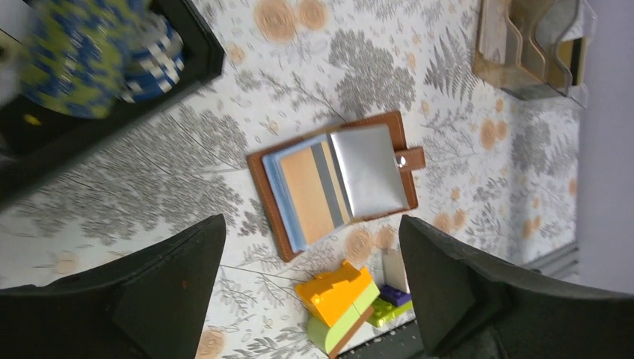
Question: distance from camera to the point at (502, 328)?
1. 6.8 cm 2. 11.1 cm 3. 2.6 cm 4. 4.2 cm
Answer: 1

Question: What's the range from the camera to the point at (262, 124)?
1. 107.3 cm 2. 43.7 cm 3. 27.9 cm 4. 68.5 cm
Answer: 3

Question: Tell me: the point at (415, 84) or the point at (168, 192), which is nearer the camera?
1. the point at (168, 192) 2. the point at (415, 84)
Answer: 1

Question: Need depth of the point at (481, 117) from the camera.
1. 47.4 cm 2. 27.5 cm
Answer: 1

